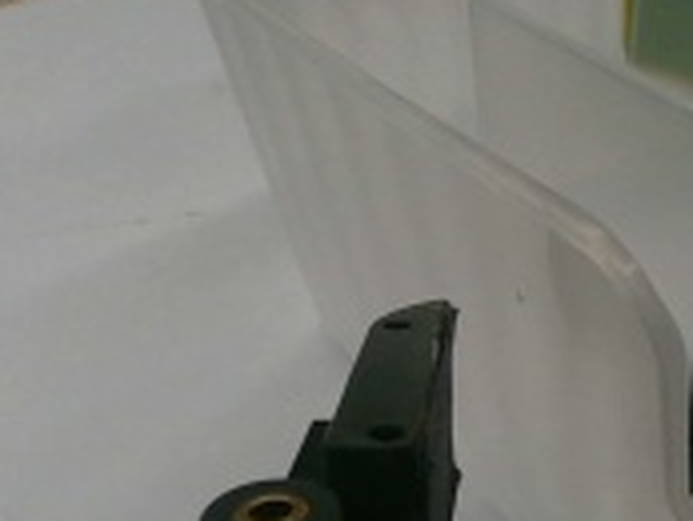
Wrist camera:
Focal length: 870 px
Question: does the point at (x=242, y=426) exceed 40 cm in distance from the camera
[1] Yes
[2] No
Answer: 2

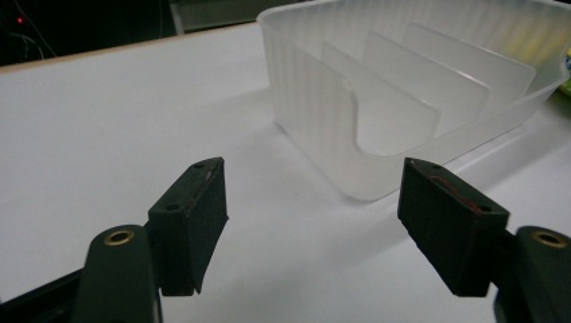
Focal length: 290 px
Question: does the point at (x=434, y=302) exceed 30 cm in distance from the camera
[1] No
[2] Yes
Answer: 1

